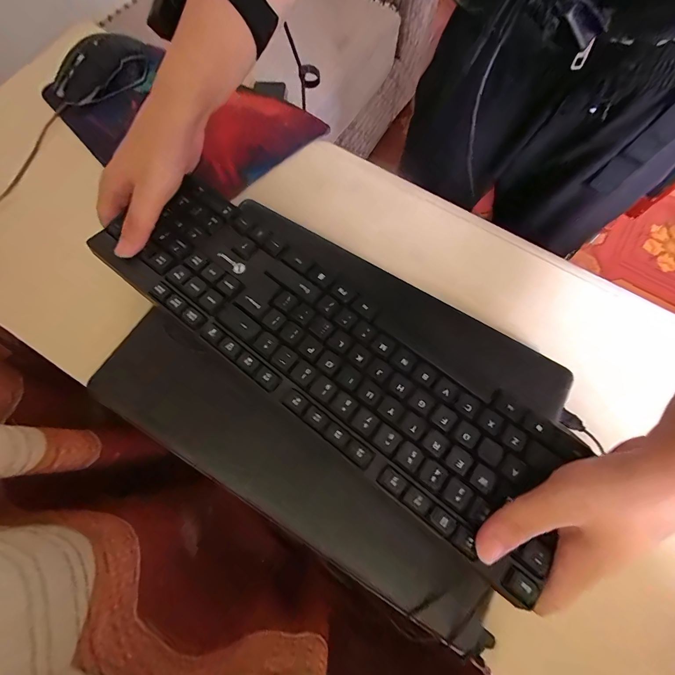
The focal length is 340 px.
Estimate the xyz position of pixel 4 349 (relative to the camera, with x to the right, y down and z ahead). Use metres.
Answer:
(-0.448, 0.016, 0.464)

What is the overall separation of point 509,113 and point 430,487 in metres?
0.50

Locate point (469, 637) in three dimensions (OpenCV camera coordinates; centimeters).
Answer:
(9.6, 21.8, 25.0)

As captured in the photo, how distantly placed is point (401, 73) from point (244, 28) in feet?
3.55

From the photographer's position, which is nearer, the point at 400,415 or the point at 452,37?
the point at 400,415

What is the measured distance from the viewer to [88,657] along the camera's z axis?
28.7 cm

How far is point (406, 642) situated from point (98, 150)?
0.80 m

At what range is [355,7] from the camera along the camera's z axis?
2.993ft

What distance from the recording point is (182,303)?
0.901ft

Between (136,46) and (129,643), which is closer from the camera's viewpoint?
(129,643)

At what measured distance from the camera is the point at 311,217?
0.42 metres

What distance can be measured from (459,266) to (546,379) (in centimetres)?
18.0

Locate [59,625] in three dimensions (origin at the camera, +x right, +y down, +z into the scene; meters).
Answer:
(-0.218, 0.226, 0.270)

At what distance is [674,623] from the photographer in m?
0.29

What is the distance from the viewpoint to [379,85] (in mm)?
1034

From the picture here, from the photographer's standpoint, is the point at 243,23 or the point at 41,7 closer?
the point at 243,23

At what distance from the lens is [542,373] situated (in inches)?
11.67

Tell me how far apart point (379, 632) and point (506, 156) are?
0.74m

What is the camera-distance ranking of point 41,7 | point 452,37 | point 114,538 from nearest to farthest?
point 114,538
point 452,37
point 41,7

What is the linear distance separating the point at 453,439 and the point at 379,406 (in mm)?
57

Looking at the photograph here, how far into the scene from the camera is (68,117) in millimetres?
428

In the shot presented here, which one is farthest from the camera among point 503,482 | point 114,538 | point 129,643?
point 114,538

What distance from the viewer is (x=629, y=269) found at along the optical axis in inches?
48.20
